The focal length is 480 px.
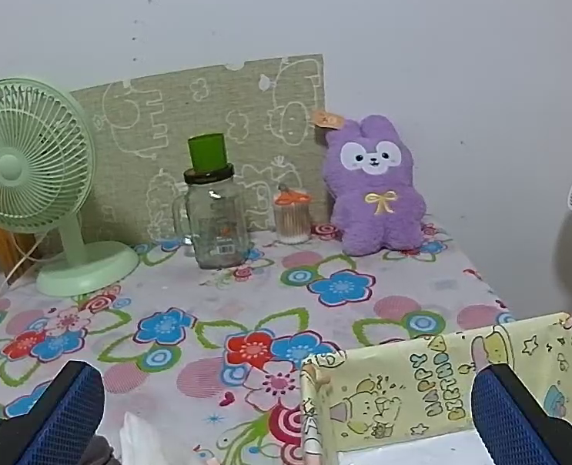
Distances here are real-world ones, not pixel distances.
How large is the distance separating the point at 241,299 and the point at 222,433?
23.9 cm

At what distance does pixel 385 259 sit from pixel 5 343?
535mm

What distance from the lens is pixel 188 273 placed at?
2.263 feet

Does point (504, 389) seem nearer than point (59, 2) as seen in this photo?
Yes

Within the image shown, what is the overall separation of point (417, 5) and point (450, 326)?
1.721ft

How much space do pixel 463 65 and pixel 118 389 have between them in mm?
708

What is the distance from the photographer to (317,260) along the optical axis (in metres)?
0.676

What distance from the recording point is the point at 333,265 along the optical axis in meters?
0.658

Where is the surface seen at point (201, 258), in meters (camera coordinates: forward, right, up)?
(0.685, -0.123, -0.038)

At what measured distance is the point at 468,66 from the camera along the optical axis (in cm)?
73.3

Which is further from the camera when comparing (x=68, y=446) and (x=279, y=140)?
(x=279, y=140)

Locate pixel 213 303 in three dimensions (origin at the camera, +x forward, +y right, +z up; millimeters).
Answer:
(595, -92, -90)

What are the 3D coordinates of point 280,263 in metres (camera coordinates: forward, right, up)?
(0.683, -0.008, -0.045)

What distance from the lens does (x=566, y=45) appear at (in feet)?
2.337

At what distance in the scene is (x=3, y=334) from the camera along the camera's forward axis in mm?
559

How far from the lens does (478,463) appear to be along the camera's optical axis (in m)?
0.294

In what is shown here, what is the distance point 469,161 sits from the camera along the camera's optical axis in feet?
2.592

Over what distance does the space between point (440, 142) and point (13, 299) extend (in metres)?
0.756

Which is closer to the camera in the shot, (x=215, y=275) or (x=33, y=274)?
(x=215, y=275)

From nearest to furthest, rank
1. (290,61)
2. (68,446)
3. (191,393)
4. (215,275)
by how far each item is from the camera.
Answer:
(68,446), (191,393), (215,275), (290,61)

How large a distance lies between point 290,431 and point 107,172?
1.941 feet

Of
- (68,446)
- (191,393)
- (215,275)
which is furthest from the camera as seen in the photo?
(215,275)

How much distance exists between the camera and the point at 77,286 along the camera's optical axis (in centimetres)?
66.3
